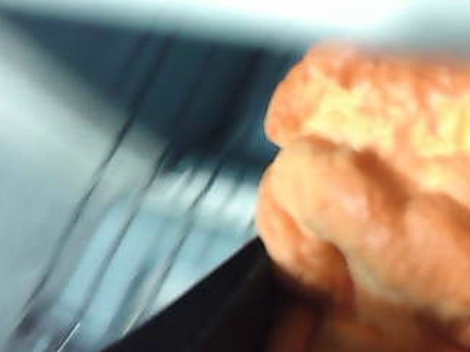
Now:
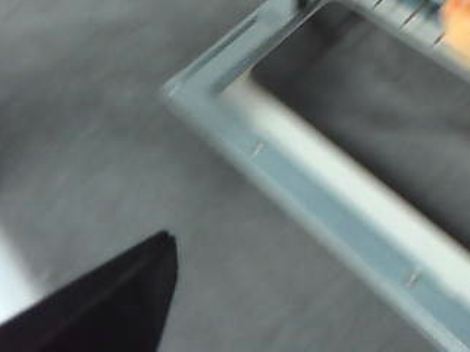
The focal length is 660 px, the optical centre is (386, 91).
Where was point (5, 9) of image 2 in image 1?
out of view
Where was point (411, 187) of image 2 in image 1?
out of view
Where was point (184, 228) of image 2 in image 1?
out of view
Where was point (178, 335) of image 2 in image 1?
out of view
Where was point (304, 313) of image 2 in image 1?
out of view
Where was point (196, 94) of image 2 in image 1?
out of view
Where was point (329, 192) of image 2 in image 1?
out of view
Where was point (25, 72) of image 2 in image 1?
out of view
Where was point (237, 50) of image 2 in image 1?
out of view
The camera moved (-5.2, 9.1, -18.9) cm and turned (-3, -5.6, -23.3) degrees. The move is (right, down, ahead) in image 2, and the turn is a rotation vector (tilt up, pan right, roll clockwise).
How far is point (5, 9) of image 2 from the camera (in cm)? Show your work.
Match in image 1: out of view, so can't triangulate
Depth by eye ≈ 54.8 cm
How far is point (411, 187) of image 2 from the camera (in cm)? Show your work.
Match in image 1: out of view, so can't triangulate
Depth by eye ≈ 40.2 cm
